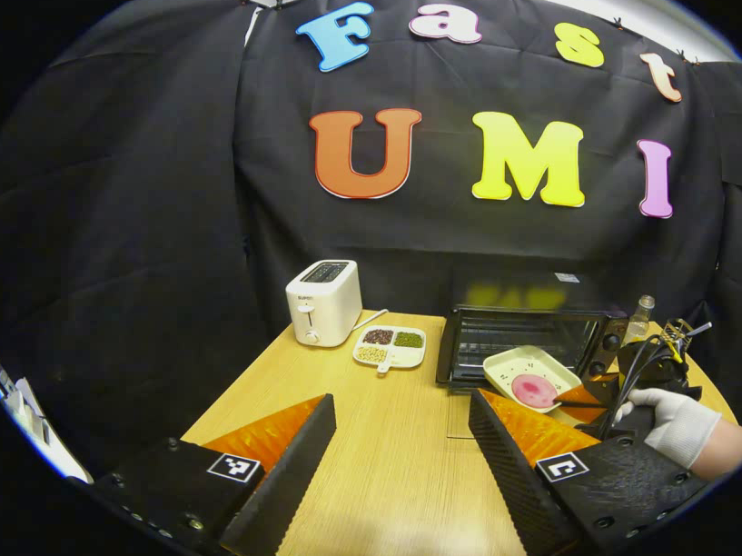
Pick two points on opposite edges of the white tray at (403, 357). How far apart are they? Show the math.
True size ≈ 14.5 cm
Opposite edges: (355, 347), (424, 353)
Size in the image = √((424 − 355)² + (353 − 347)²) = 69 px
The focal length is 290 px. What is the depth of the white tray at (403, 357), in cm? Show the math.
Depth = focal length × true size ÷ size in the image = 290 × 14.5 ÷ 69 = 60.9 cm
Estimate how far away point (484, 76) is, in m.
0.60
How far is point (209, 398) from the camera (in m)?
0.67
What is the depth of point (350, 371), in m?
0.53
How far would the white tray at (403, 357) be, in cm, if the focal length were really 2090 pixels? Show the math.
Depth = focal length × true size ÷ size in the image = 2090 × 14.5 ÷ 69 = 439.2 cm
